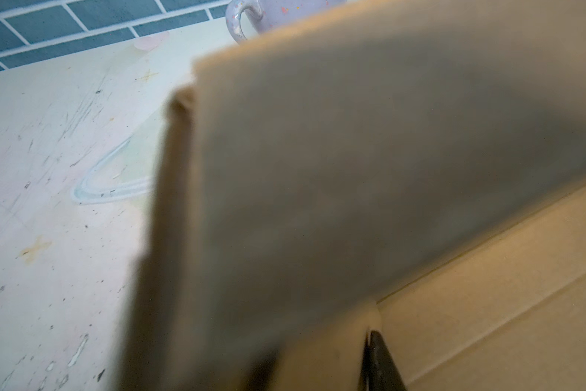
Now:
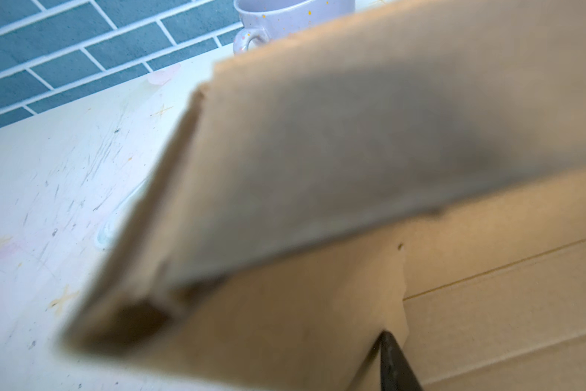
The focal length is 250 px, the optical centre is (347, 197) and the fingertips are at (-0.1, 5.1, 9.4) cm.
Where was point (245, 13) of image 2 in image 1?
out of view
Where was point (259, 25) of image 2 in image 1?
out of view
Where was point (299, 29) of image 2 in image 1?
[291, 4]
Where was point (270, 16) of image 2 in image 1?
out of view
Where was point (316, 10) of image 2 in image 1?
out of view
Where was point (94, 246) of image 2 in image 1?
[71, 200]
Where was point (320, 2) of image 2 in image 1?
out of view
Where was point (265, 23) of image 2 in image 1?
out of view
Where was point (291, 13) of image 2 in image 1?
out of view
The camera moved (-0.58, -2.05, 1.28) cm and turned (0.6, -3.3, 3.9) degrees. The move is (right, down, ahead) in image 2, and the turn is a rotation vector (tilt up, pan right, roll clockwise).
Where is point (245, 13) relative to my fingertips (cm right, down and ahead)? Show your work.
Match in image 1: out of view, so can't triangulate
Estimated depth: about 22.6 cm
Right of the camera: about -9.2 cm
Down from the camera: about -15.6 cm
Offset = (right, down, depth) - fingertips = (-9.2, -15.6, 22.6) - (-0.1, 5.1, 9.4) = (-9.1, -20.7, 13.2) cm
Would closing now pinch that exact spot? no
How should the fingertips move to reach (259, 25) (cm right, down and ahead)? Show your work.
Match in image 1: out of view, so can't triangulate
Estimated depth: about 22.5 cm
Right of the camera: about -7.9 cm
Down from the camera: about -14.5 cm
Offset = (right, down, depth) - fingertips = (-7.9, -14.5, 22.5) - (-0.1, 5.1, 9.4) = (-7.8, -19.6, 13.1) cm
Would closing now pinch that exact spot? no
